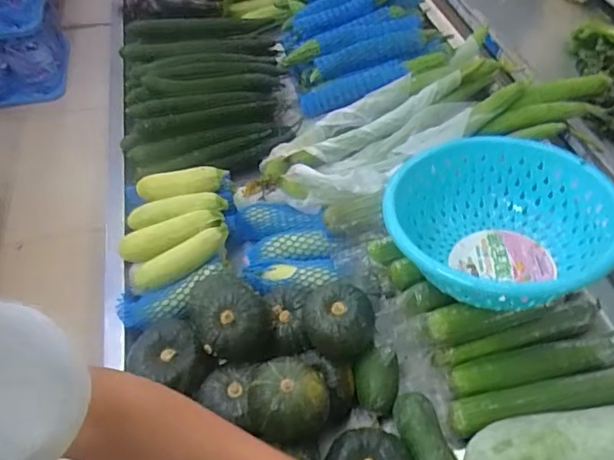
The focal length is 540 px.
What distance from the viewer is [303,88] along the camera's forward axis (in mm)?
1240

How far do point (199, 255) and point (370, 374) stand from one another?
1.197 feet

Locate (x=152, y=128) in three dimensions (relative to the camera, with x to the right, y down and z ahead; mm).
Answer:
(-323, -213, 1114)

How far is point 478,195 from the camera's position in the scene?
90.4 cm

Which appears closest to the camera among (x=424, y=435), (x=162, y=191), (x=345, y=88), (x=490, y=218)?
(x=424, y=435)

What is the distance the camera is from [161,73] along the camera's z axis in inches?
45.59

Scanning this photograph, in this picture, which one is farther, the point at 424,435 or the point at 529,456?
the point at 424,435

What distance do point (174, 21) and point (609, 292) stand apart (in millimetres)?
1045

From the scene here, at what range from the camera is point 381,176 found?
3.366 ft

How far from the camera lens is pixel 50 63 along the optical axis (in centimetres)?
238.5

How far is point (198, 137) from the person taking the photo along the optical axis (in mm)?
1120

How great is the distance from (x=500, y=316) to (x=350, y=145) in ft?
1.55

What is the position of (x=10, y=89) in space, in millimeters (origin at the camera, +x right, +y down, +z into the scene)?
(-1342, -638, 2394)

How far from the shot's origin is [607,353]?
2.531ft

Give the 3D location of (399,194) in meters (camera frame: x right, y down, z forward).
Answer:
(0.145, -0.056, 0.842)

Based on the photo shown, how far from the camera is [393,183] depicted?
83.2cm

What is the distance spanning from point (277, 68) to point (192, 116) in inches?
9.74

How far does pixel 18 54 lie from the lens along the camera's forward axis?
2301mm

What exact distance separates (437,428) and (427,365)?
10.9cm

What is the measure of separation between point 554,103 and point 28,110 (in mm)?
2202

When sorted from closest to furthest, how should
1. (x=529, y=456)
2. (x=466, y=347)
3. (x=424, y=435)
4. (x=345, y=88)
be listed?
(x=529, y=456), (x=424, y=435), (x=466, y=347), (x=345, y=88)

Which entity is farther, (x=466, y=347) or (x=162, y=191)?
(x=162, y=191)

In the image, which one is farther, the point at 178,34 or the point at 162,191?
the point at 178,34
